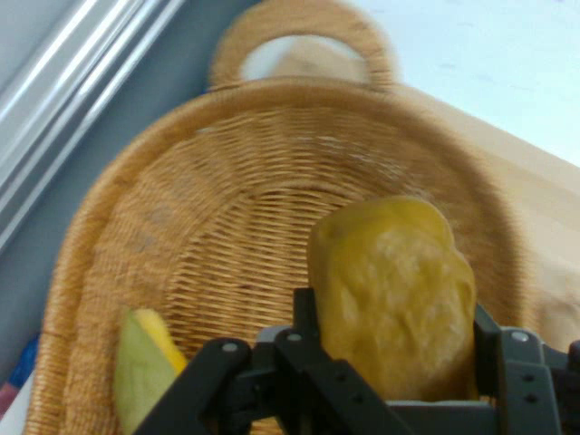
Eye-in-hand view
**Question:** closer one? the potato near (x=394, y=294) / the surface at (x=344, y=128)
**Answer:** The potato near (x=394, y=294).

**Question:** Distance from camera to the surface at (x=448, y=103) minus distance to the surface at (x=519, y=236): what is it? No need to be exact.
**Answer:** 0.09 meters.

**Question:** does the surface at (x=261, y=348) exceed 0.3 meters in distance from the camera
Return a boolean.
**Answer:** False

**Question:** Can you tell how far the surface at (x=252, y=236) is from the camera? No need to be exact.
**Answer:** 0.35 meters.

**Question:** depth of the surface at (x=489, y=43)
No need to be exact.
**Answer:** 0.39 meters.

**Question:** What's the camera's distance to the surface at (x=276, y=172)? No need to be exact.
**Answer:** 0.35 meters.

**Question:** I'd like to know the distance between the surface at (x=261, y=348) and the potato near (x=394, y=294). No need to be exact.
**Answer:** 0.04 meters.

